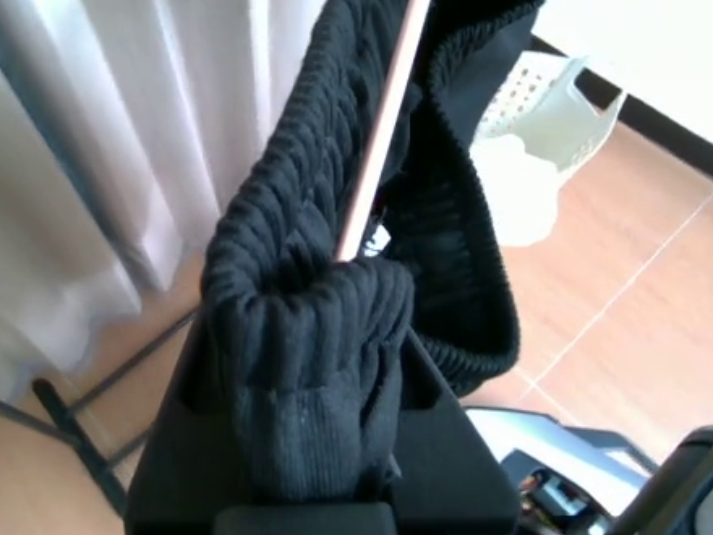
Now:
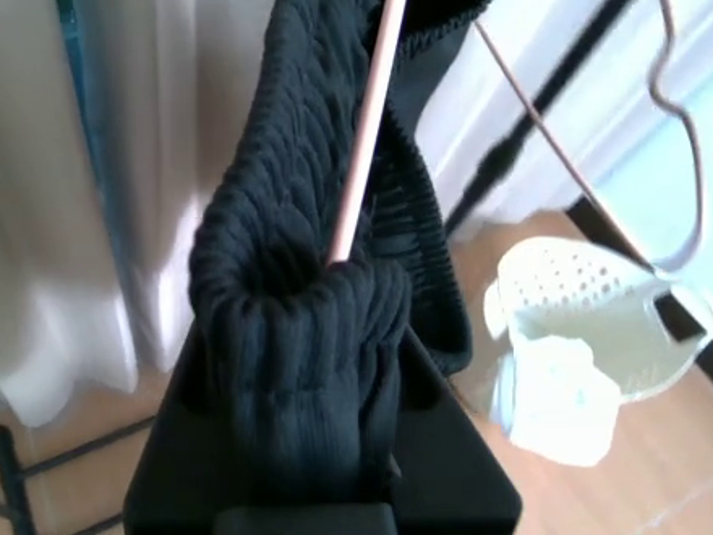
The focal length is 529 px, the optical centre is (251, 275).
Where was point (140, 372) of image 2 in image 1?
[141, 296]
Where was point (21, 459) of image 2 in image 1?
[66, 400]
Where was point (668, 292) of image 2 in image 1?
[584, 68]
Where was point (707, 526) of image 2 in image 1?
[677, 269]
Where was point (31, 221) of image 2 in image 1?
out of view
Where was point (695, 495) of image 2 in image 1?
[663, 247]
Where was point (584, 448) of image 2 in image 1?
[535, 224]
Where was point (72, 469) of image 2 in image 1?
[111, 394]
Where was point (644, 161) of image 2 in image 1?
out of view
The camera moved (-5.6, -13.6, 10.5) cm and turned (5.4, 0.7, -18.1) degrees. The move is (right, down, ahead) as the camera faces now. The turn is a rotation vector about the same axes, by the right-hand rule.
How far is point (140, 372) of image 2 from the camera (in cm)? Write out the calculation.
In image 1: (141, 296)
Lens distortion: small
Corrected for the turn = (141, 296) rotated by (-5.4, -0.7, 18.1) degrees = (125, 309)
Shift in y = 309 - 372 = -63 px
Pixels from centre = 309 - 275 = 34 px
Depth = (focal length * move down - pixels from centre * move ahead) / shift = (529 * (-13.6) - 34 * 10.5) / (-63) = (-7194.4 - 357) / (-63) = -7551.4 / (-63) = 119.9 cm
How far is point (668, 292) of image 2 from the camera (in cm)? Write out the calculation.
In image 1: (584, 68)
Lens distortion: small
Corrected for the turn = (584, 68) rotated by (-5.4, -0.7, 18.1) degrees = (607, 232)
Shift in x = 607 - 668 = -61 px
Pixels from centre = 607 - 251 = 356 px
Depth = (focal length * move right - pixels from centre * move ahead) / shift = (529 * (-5.6) - 356 * 10.5) / (-61) = (-2962.4 - 3738) / (-61) = -6700.4 / (-61) = 109.8 cm
